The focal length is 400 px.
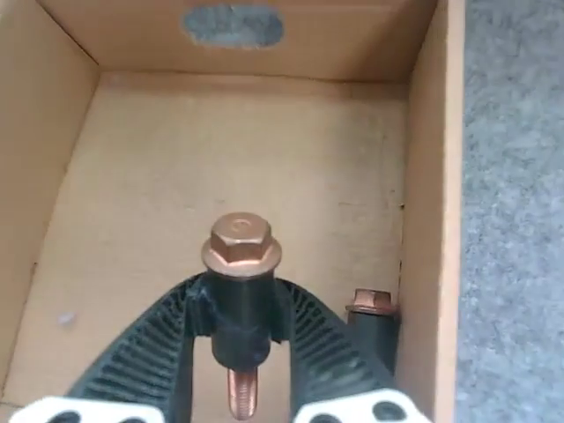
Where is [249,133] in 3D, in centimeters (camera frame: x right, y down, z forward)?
(-2.1, -4.2, 21.4)

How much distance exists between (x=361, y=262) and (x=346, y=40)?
102 millimetres

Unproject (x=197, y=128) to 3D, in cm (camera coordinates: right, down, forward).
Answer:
(-5.0, -4.6, 22.0)

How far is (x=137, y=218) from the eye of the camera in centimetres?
21.4

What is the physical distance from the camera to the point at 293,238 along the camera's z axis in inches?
7.62

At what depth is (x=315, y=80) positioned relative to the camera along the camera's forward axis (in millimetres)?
215

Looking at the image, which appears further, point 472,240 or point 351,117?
point 351,117

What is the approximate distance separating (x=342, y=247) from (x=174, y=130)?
4.48 inches

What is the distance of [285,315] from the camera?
113mm

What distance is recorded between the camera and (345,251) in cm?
18.8

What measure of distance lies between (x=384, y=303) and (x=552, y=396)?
7.2cm

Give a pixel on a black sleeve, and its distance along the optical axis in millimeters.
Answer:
(241, 328), 111 millimeters

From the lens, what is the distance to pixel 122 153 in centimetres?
22.5

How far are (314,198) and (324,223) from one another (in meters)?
0.01

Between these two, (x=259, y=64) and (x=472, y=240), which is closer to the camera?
(x=472, y=240)

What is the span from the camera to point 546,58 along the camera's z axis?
186 mm

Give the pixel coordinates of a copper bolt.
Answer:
[242, 245]

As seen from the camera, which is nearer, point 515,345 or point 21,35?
point 515,345

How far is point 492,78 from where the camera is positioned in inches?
7.43
